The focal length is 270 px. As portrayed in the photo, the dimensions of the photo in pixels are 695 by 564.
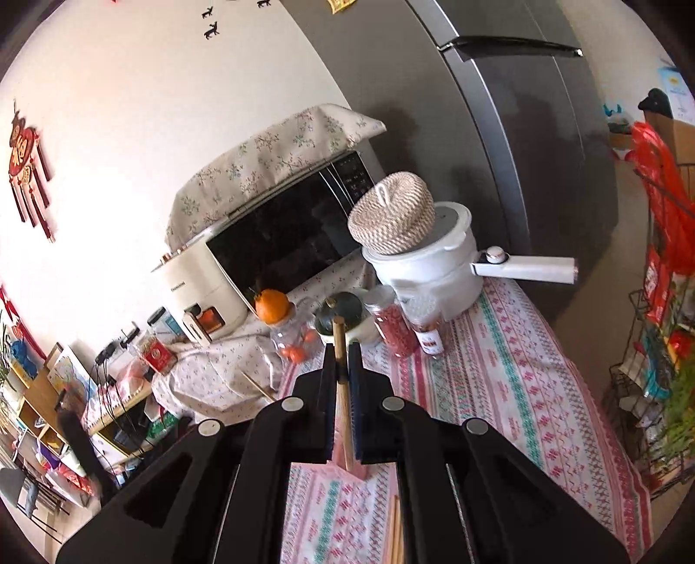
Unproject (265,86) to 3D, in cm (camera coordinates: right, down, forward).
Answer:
(-28.0, -72.3, 73.8)

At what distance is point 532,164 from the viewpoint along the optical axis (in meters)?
0.419

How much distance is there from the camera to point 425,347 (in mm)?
456

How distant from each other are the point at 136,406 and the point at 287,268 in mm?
943

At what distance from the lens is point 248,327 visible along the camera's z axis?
0.750m

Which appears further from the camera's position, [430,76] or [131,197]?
[131,197]

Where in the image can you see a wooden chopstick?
(341,360)

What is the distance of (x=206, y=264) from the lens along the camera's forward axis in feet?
2.331

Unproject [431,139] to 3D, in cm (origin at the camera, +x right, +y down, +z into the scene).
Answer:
(23.0, -38.1, 58.9)

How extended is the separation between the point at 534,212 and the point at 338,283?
0.552 meters

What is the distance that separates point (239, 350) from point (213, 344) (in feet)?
0.305

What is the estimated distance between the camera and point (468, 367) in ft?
1.368

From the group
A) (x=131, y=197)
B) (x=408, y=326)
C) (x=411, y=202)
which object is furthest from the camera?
(x=131, y=197)

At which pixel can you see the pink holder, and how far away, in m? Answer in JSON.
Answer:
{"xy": [342, 475], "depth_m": 0.318}

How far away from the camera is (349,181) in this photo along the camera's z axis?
639mm

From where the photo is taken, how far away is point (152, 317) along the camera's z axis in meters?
0.806

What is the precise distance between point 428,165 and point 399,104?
196 mm

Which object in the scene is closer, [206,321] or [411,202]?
[411,202]

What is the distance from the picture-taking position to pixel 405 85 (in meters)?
0.518
